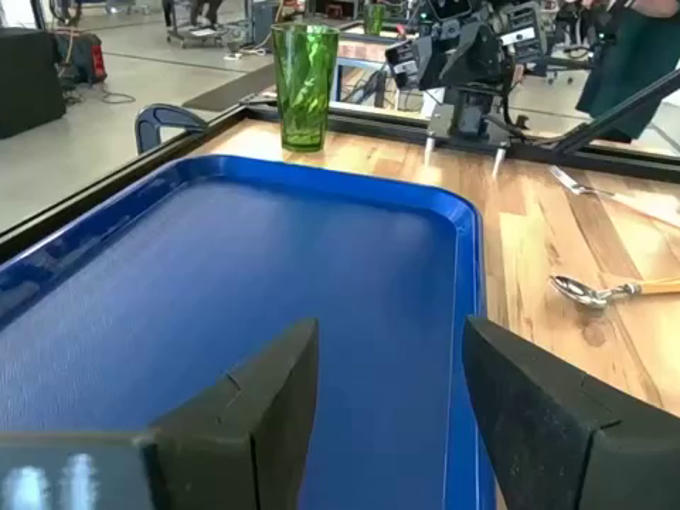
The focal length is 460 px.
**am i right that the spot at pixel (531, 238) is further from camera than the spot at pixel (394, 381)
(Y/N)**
Y

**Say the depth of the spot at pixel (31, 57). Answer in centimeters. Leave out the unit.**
310.4

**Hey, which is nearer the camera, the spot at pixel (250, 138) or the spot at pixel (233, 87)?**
spot at pixel (250, 138)

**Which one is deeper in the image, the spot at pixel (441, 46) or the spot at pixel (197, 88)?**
spot at pixel (197, 88)

